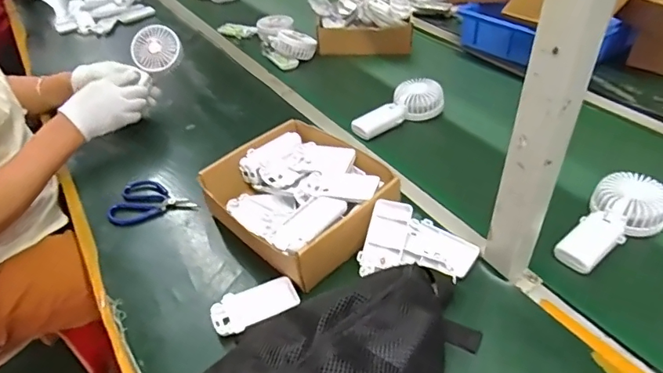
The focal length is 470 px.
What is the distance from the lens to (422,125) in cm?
83.3

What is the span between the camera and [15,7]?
142.3 centimetres

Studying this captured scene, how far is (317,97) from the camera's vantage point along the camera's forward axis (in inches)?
37.33

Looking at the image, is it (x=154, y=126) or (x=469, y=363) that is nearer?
(x=469, y=363)

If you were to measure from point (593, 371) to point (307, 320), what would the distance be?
282 millimetres

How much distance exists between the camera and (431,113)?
2.732 ft

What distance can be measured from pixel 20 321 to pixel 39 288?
0.067 meters

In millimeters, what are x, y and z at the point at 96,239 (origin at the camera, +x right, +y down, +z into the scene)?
(-335, 76, 679)

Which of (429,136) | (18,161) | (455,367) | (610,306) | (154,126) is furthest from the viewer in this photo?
(154,126)

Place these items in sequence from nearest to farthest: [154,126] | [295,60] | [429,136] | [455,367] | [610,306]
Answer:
[455,367]
[610,306]
[429,136]
[154,126]
[295,60]

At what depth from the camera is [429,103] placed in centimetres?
82.9

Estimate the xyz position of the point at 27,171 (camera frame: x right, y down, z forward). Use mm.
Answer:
(-457, -23, 714)

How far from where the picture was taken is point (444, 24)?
3.821 feet

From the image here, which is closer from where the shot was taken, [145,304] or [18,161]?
[145,304]

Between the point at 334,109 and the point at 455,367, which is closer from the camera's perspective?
the point at 455,367

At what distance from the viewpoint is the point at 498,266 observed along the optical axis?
1.791ft

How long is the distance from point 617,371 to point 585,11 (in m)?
0.336

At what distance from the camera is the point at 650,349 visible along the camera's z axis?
520 millimetres

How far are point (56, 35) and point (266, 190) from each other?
1091mm

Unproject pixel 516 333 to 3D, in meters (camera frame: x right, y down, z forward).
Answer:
(0.194, 0.155, 0.500)

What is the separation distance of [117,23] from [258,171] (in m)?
0.864

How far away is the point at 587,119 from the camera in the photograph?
0.841m

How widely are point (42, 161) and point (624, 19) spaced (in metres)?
1.060
